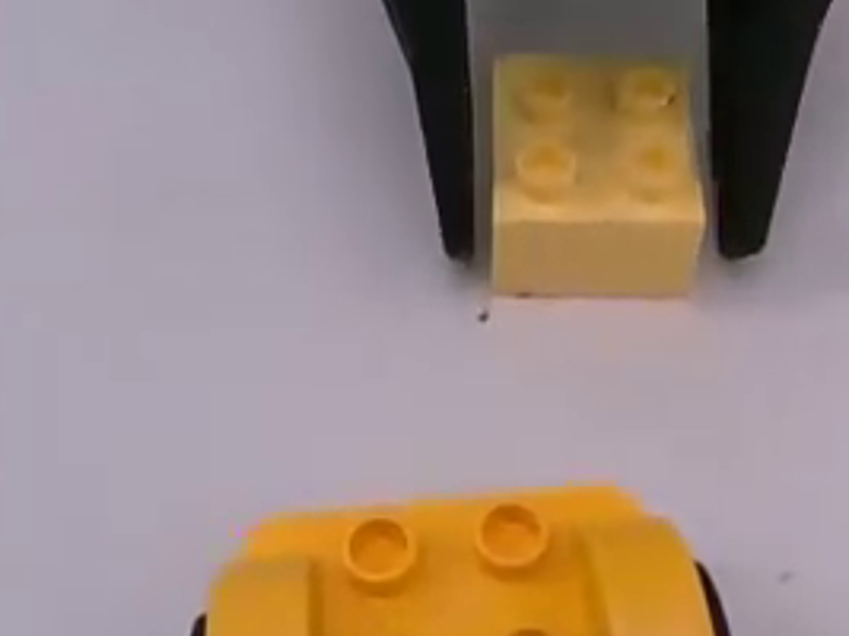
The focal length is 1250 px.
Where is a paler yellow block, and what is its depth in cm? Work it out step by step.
Location: (596, 154)
Opposite edges: (599, 62), (599, 297)
Size in the image = 297 - 62 = 235 px
True size ~ 3.8 cm
Distance = focal length * true size / size in the image = 1250 * 3.8 / 235 = 20.2 cm
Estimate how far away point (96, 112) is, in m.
0.225
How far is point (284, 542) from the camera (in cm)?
15.3
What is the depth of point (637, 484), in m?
0.180
